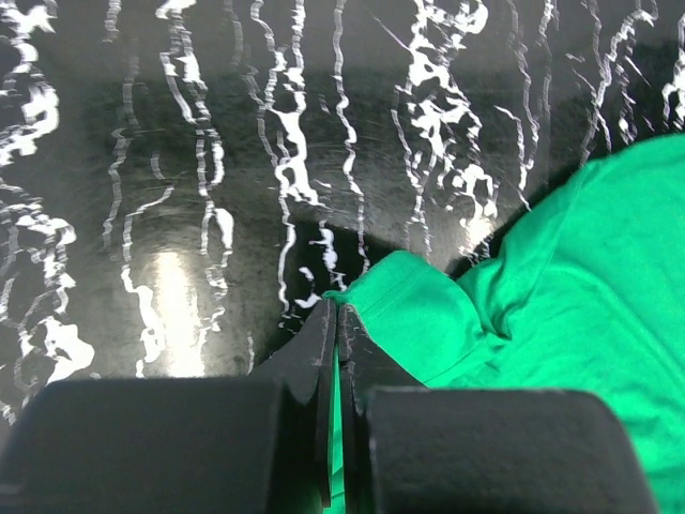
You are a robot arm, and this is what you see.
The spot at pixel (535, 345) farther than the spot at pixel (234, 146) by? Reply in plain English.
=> Close to 6.7 cm.
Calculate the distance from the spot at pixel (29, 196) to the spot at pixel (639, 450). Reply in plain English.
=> I get 52.1 cm.
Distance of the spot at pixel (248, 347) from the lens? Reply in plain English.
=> It's 29.5 cm away.
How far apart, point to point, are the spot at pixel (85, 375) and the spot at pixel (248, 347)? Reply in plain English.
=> Roughly 10.8 cm.
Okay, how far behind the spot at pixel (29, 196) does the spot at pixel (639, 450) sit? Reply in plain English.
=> 12.1 cm more distance.
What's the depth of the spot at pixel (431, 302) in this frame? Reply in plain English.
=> The spot at pixel (431, 302) sits about 25.9 cm away.
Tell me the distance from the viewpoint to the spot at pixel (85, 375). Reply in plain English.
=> Roughly 27.5 cm from the viewpoint.
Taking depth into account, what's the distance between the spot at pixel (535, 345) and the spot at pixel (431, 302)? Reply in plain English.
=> About 13.7 cm, straight-line.
